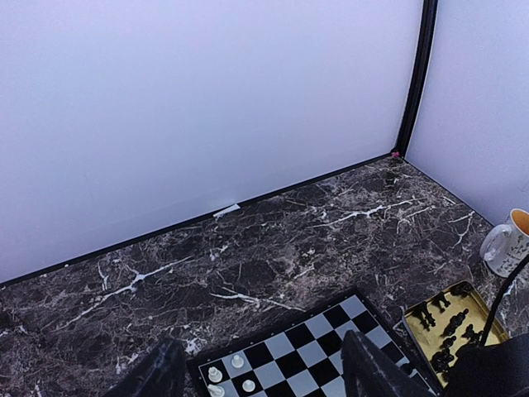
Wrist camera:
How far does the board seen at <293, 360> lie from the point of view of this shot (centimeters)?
approx. 33 centimetres
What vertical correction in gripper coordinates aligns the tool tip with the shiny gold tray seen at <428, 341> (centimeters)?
25 centimetres down
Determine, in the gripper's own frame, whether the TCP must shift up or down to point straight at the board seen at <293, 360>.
down
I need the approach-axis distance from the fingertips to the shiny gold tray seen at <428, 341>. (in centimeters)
approx. 17 centimetres
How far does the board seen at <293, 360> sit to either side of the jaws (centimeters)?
4 centimetres right
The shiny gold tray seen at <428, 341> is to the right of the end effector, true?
yes
